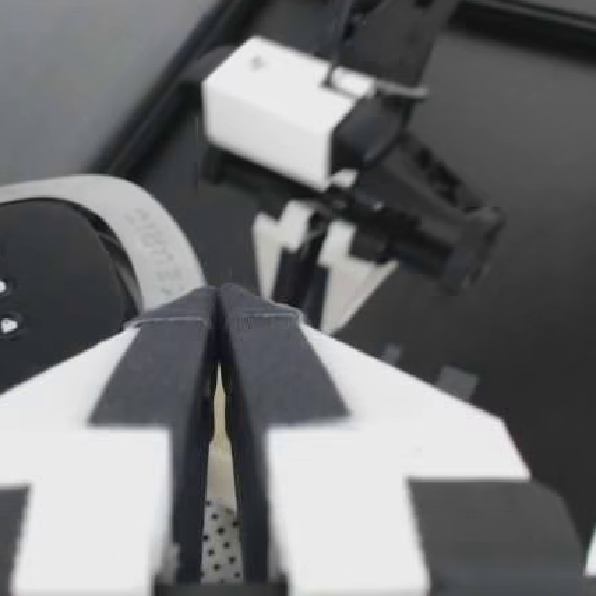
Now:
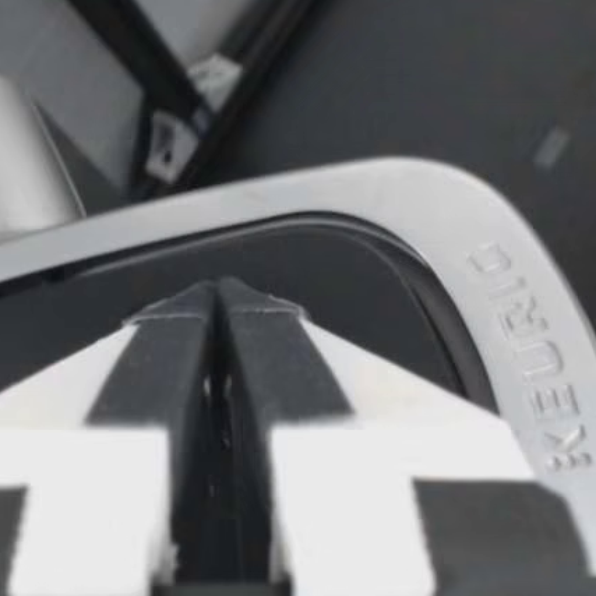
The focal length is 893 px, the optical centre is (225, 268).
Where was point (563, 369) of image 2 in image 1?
[175, 262]
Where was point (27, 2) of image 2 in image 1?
out of view
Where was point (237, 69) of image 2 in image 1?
hidden
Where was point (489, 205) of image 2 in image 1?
[138, 194]
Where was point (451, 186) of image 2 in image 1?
[118, 186]
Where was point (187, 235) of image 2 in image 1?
out of view
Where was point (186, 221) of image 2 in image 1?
out of view
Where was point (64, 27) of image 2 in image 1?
out of view
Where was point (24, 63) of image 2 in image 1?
out of view
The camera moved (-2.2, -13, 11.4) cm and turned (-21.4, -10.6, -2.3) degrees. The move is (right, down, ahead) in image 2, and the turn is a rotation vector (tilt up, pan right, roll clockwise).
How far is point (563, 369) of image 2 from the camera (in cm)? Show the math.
In image 1: (175, 262)
Lens distortion: small
Corrected for the turn = (175, 262) rotated by (21.4, 10.6, 2.3) degrees = (353, -90)
Shift in y = -90 - 369 = -459 px
Pixels from centre = -90 - 268 = -358 px
Depth = (focal length * move down - pixels from centre * move ahead) / shift = (893 * (-13) - (-358) * 11.4) / (-459) = (-11609 - (-4081.2)) / (-459) = -7527.8 / (-459) = 16.4 cm
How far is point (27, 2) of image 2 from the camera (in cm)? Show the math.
In image 1: out of view, so can't triangulate
Estimated depth ≈ 35.4 cm
